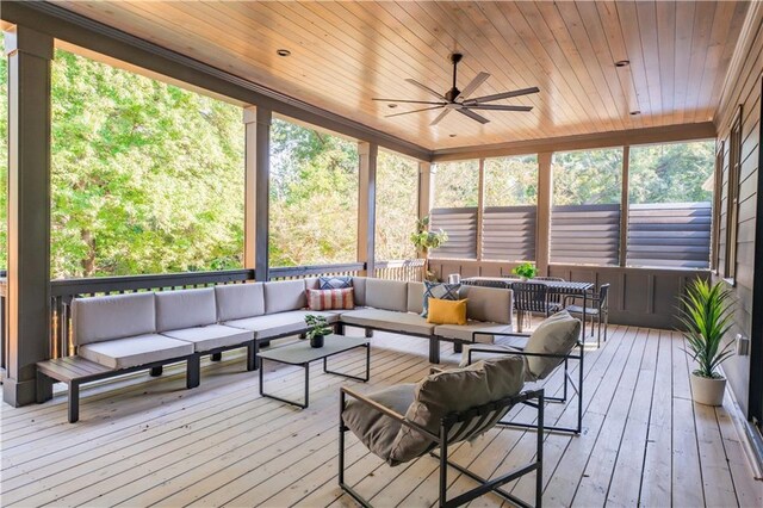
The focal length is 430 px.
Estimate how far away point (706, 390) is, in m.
3.605
